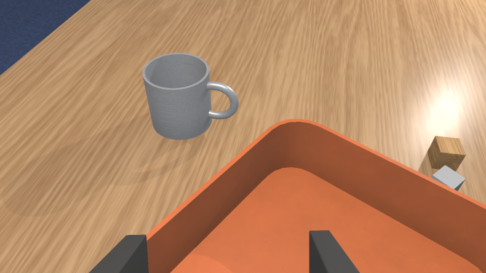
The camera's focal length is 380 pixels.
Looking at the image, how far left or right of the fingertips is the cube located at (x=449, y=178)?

Best guess: 221 millimeters to the right.

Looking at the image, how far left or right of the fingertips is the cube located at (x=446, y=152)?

Best guess: 230 millimeters to the right.

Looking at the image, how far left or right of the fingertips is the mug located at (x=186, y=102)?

Best guess: 63 millimeters to the left.

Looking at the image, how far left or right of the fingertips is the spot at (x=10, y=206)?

Best guess: 234 millimeters to the left.

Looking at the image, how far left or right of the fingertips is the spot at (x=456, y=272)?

Best guess: 198 millimeters to the right.

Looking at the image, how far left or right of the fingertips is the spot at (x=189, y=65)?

Best guess: 66 millimeters to the left.

